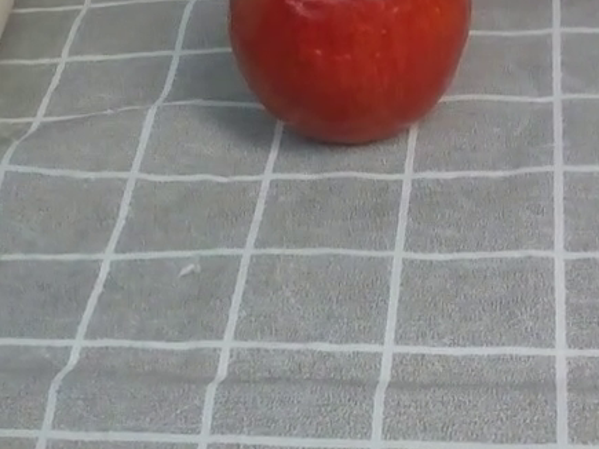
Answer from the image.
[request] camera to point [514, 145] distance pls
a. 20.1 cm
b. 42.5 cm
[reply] b
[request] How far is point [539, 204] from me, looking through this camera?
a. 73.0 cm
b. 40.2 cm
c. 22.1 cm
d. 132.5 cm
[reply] b
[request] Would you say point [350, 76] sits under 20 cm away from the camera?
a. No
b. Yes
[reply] a
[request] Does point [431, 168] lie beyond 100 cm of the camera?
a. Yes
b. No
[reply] b
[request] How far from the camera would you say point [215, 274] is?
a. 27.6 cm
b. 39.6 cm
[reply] b
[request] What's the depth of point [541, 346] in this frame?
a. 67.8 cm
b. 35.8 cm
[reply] b
